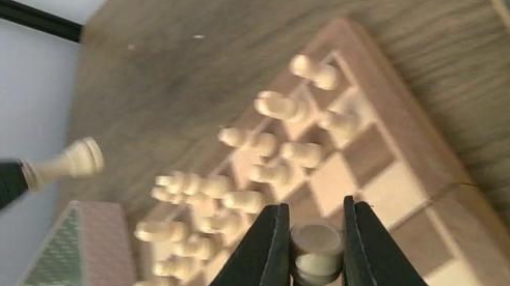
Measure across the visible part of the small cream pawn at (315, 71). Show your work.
Real span ≈ 3.6 cm
Endpoints: (291, 60), (338, 83)
Span in pixels = √((338 - 291)² + (83 - 60)²) = 52 px
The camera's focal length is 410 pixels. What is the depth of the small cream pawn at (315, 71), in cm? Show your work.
Distance = focal length × real span / span in pixels = 410 × 3.6 / 52 = 28.4 cm
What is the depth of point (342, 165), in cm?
25.1
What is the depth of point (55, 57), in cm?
79.7
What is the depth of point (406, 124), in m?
0.228
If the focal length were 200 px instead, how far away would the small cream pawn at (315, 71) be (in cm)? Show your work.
Distance = focal length × real span / span in pixels = 200 × 3.6 / 52 = 13.8 cm
